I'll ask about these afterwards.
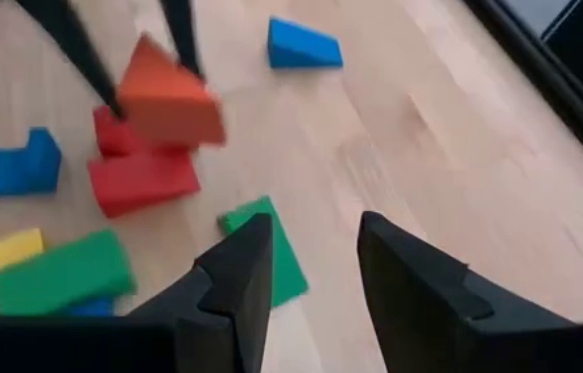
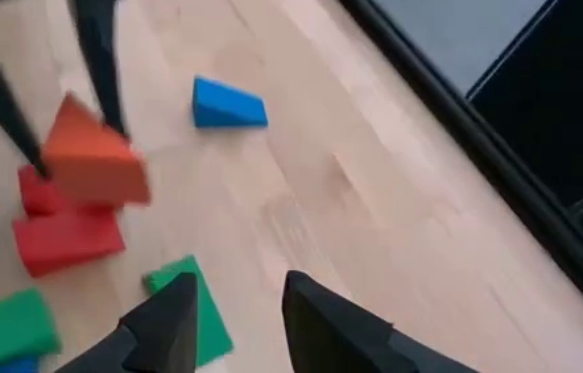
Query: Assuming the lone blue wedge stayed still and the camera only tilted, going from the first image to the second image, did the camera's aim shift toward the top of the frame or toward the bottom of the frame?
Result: toward the top of the frame
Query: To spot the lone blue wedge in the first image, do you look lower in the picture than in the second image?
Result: no
